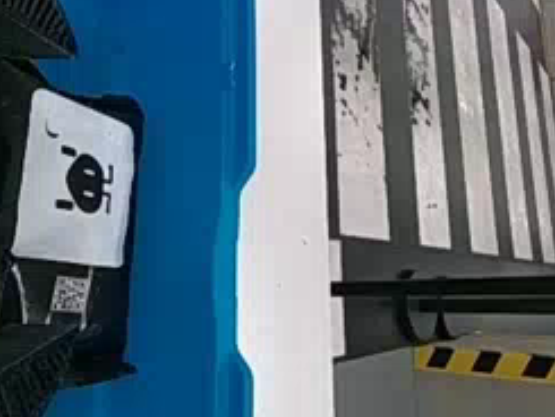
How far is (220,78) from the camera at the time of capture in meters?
0.231

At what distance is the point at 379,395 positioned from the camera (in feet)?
6.216

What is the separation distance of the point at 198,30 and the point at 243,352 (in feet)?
0.639

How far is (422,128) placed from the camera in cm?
257.4

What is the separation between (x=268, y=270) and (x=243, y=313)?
0.037 m

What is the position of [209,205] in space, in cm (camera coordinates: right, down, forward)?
(-3.1, -0.2, 22.1)

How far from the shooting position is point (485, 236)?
3.156 m

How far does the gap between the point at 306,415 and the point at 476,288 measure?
106.7 cm

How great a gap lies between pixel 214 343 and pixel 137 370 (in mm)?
39

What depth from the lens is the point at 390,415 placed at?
1.937 m

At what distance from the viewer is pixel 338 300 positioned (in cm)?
176.8

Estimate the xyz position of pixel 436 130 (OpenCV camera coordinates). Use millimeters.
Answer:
(865, -431, 2724)

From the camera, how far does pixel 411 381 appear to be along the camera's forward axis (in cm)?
210.6

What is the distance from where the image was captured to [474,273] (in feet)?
9.584

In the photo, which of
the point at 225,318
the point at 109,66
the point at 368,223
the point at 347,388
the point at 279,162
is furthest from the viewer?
the point at 368,223

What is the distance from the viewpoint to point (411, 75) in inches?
100.65

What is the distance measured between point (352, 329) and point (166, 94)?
1679mm

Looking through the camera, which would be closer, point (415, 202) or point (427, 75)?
point (415, 202)

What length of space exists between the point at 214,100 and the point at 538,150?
5090 millimetres

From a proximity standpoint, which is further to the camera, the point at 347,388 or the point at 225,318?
the point at 347,388

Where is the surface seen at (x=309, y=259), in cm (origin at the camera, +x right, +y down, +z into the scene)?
(2.3, 3.8, 37.8)

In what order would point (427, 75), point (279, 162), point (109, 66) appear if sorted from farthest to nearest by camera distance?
1. point (427, 75)
2. point (279, 162)
3. point (109, 66)

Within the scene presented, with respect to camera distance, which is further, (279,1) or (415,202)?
(415,202)
